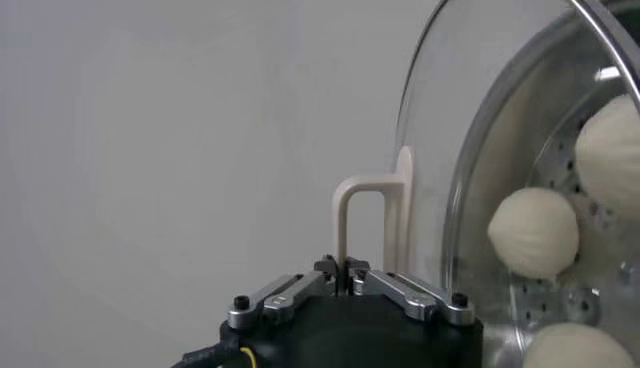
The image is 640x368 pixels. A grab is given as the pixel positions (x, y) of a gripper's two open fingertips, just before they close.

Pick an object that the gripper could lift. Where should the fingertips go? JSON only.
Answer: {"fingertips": [[534, 180], [534, 284]]}

